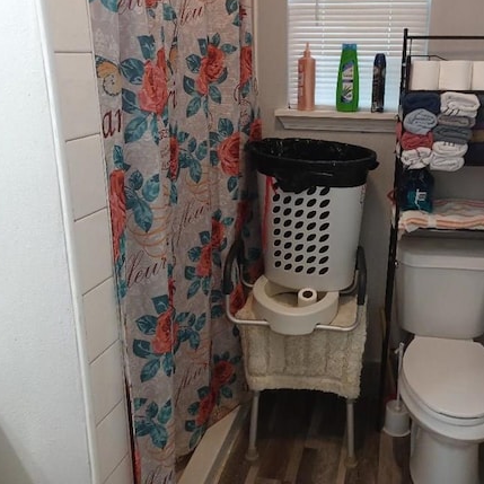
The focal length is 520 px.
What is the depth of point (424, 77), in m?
1.71
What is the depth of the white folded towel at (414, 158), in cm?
168.9
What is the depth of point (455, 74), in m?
1.70
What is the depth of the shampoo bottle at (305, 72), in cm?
203.5
